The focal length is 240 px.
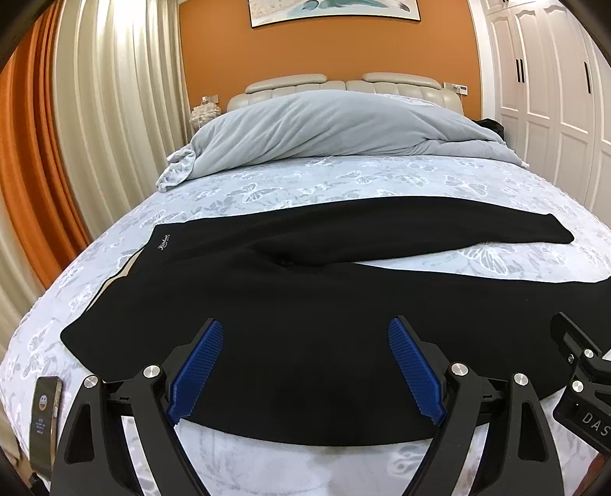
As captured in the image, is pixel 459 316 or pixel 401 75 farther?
pixel 401 75

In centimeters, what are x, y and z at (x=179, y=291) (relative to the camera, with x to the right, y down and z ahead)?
(-15.2, 5.1, 25.9)

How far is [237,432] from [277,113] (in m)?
0.89

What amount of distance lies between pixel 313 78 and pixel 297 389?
6.259 ft

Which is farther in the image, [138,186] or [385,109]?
[138,186]

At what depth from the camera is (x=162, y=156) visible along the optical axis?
60.32 inches

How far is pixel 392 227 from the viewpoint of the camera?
1.117ft

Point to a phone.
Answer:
(44, 420)

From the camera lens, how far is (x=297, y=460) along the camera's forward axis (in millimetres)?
120

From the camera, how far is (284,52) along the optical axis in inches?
57.83

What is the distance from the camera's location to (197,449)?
0.409 feet

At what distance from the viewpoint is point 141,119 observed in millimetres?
1245

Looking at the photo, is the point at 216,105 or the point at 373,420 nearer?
the point at 373,420

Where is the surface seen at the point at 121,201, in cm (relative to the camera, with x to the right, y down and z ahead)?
(-115.9, -30.6, 117.9)

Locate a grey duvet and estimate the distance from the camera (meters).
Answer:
[325, 124], 0.766 meters

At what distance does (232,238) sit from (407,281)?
0.833 feet

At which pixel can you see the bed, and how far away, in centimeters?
[305,179], 64.1 centimeters

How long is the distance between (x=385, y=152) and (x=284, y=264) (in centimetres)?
72.9

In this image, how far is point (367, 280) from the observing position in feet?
0.85

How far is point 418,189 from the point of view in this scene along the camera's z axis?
512 millimetres
